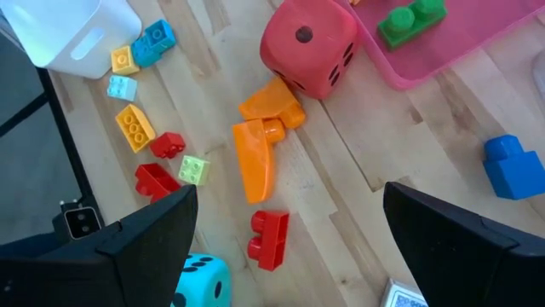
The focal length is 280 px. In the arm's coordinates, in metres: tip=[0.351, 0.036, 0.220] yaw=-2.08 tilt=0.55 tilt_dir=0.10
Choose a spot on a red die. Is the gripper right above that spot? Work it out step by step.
Red die: pixel (309, 41)
Going straight down, the gripper lands at: (346, 184)
Gap right in the image ≈ -0.025 m
Gap up in the image ≈ 0.139 m
Image right, in the arm's axes = (cos(yaw), sin(yaw)) = (cos(-2.08), sin(-2.08)) = (-0.487, -0.873)
Image up, in the arm's axes = (-sin(yaw), cos(yaw)) = (0.873, -0.487)
Move = gap right * image right + gap up * image up = -0.025 * (-0.487, -0.873) + 0.139 * (0.873, -0.487) = (0.134, -0.046) m
New position = tip + move = (0.351, 0.036) + (0.134, -0.046) = (0.485, -0.010) m
Distance to move = sqrt(0.134^2 + (-0.046)^2) = 0.142 m
Lined up (within 0.02 m)? 0.142 >= 0.02, so no
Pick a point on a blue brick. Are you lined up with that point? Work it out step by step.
Blue brick: pixel (513, 167)
Going straight down, the gripper lands at: (346, 184)
Gap right in the image ≈ 0.153 m
Gap up in the image ≈ 0.018 m
Image right, in the arm's axes = (cos(yaw), sin(yaw)) = (cos(-2.08), sin(-2.08)) = (-0.487, -0.873)
Image up, in the arm's axes = (-sin(yaw), cos(yaw)) = (0.873, -0.487)
Move = gap right * image right + gap up * image up = 0.153 * (-0.487, -0.873) + 0.018 * (0.873, -0.487) = (-0.059, -0.142) m
New position = tip + move = (0.351, 0.036) + (-0.059, -0.142) = (0.292, -0.106) m
Distance to move = sqrt((-0.059)^2 + (-0.142)^2) = 0.154 m
Lined up (within 0.02 m)? 0.154 >= 0.02, so no
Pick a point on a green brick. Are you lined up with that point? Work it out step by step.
Green brick: pixel (193, 169)
Going straight down, the gripper lands at: (346, 184)
Gap right in the image ≈ -0.188 m
Gap up in the image ≈ 0.019 m
Image right, in the arm's axes = (cos(yaw), sin(yaw)) = (cos(-2.08), sin(-2.08)) = (-0.487, -0.873)
Image up, in the arm's axes = (-sin(yaw), cos(yaw)) = (0.873, -0.487)
Move = gap right * image right + gap up * image up = -0.188 * (-0.487, -0.873) + 0.019 * (0.873, -0.487) = (0.108, 0.155) m
New position = tip + move = (0.351, 0.036) + (0.108, 0.155) = (0.459, 0.191) m
Distance to move = sqrt(0.108^2 + 0.155^2) = 0.189 m
Lined up (within 0.02 m)? 0.189 >= 0.02, so no
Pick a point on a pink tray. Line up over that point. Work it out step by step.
Pink tray: pixel (479, 18)
Going straight down, the gripper lands at: (346, 184)
Gap right in the image ≈ 0.144 m
Gap up in the image ≈ 0.180 m
Image right, in the arm's axes = (cos(yaw), sin(yaw)) = (cos(-2.08), sin(-2.08)) = (-0.487, -0.873)
Image up, in the arm's axes = (-sin(yaw), cos(yaw)) = (0.873, -0.487)
Move = gap right * image right + gap up * image up = 0.144 * (-0.487, -0.873) + 0.180 * (0.873, -0.487) = (0.087, -0.213) m
New position = tip + move = (0.351, 0.036) + (0.087, -0.213) = (0.438, -0.177) m
Distance to move = sqrt(0.087^2 + (-0.213)^2) = 0.230 m
Lined up before moving (within 0.02 m)? 0.230 >= 0.02, so no
